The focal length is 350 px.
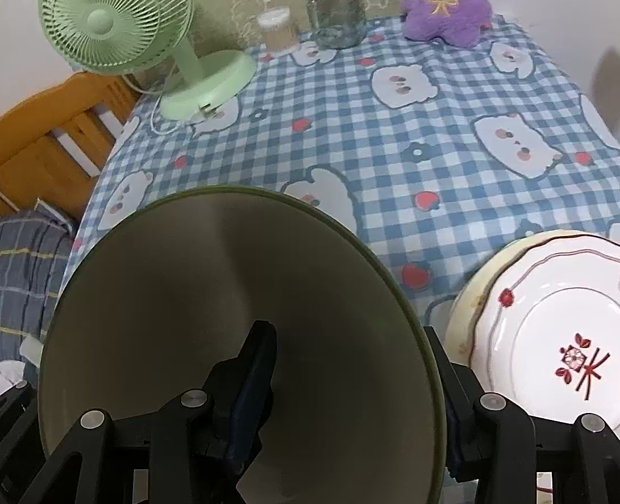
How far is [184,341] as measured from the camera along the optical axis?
12.4 centimetres

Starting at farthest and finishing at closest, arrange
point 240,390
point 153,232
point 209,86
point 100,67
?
point 209,86
point 100,67
point 153,232
point 240,390

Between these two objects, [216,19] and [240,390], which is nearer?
[240,390]

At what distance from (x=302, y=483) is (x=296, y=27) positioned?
0.628 m

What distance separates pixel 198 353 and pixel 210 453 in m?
0.062

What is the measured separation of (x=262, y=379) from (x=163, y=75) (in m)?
0.683

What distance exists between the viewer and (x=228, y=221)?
0.327 ft

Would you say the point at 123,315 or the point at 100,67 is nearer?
the point at 123,315

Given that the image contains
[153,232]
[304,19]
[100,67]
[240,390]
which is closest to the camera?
[240,390]

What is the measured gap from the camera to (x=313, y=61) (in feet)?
1.547

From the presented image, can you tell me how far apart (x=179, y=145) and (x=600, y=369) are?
523mm

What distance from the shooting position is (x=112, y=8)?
0.273 m

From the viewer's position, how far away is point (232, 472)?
0.223 ft

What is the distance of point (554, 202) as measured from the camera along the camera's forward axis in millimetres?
264

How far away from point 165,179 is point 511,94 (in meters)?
0.449

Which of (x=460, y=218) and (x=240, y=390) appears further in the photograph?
(x=460, y=218)

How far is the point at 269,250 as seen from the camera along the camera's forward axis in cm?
9.9

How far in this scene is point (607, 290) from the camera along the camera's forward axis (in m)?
0.186

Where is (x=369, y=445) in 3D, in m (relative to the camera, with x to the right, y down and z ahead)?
(0.015, 0.053, 0.084)

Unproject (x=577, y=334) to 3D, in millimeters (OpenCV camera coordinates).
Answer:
(184, 60, 187)

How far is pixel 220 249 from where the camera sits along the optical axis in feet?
0.352

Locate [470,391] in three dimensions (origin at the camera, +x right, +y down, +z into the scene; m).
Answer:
(0.040, 0.036, 0.077)

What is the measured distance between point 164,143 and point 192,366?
1.382 feet
